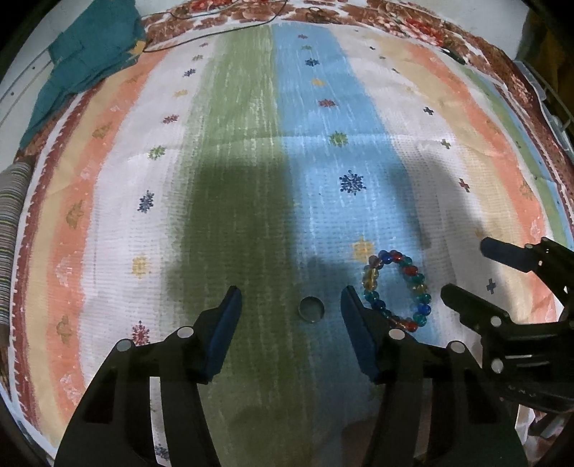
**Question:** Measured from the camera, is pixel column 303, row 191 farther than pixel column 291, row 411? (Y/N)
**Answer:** Y

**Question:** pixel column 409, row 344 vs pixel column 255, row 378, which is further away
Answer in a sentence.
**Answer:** Between pixel column 409, row 344 and pixel column 255, row 378, the more distant from the lens is pixel column 255, row 378.

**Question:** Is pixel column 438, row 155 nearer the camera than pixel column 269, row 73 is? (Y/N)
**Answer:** Y

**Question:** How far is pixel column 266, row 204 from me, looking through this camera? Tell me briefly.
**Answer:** Pixel column 266, row 204 is at a depth of 0.175 m.

